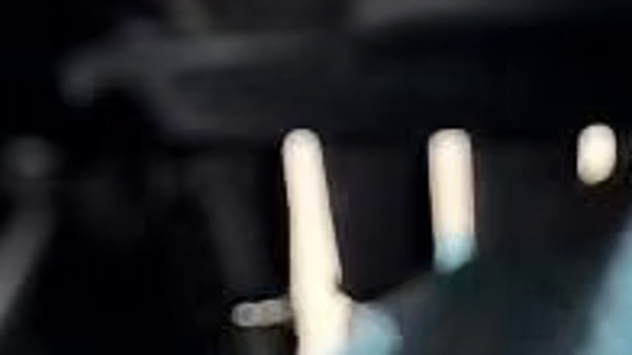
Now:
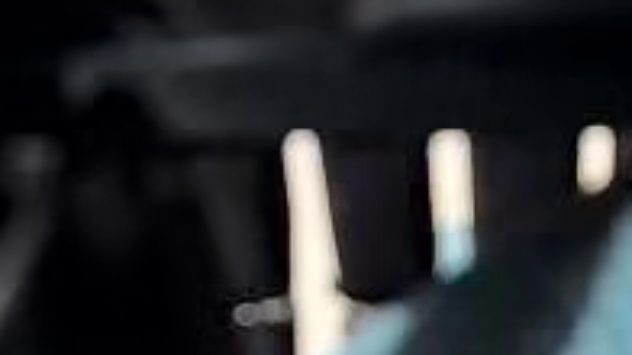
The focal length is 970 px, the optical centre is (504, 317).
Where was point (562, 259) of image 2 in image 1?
on the gripper
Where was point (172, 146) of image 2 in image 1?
on the gripper
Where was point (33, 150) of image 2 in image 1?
on the gripper
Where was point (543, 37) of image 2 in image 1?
on the gripper
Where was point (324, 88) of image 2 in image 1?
on the gripper
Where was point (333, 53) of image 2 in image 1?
on the gripper
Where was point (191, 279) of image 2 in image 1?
on the gripper
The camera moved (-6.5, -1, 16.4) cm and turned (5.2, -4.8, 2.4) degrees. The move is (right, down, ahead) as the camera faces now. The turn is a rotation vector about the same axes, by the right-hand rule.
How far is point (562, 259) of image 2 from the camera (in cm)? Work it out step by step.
Match in image 1: it moves with the camera, so can't triangulate
Depth by eye ≈ 6.7 cm
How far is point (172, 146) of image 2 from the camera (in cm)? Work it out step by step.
Match in image 1: it moves with the camera, so can't triangulate
Depth by eye ≈ 6.5 cm
